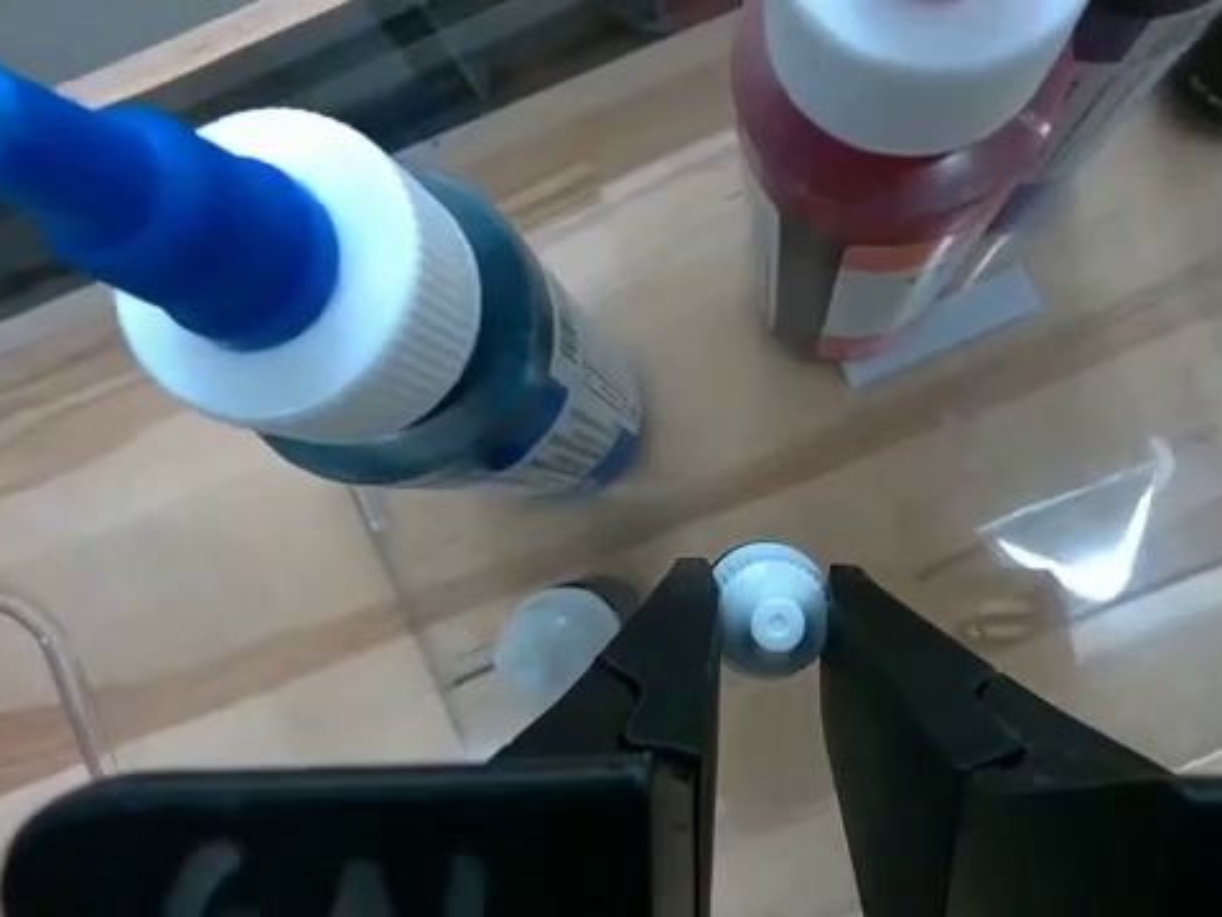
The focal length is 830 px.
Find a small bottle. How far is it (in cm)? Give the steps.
Location: (347, 317)
Edge pixels: (203, 410), (356, 131)
Span in pixels = √((356 - 203)² + (410 - 131)²) = 318 px
Physical span ≈ 2.6 cm
Distance = focal length · physical span / span in pixels = 830 · 2.6 / 318 = 6.8 cm
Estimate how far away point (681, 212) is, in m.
0.165
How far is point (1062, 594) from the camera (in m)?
0.154
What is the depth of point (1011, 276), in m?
0.159
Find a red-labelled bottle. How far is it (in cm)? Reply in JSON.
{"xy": [897, 90], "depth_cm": 6.6}
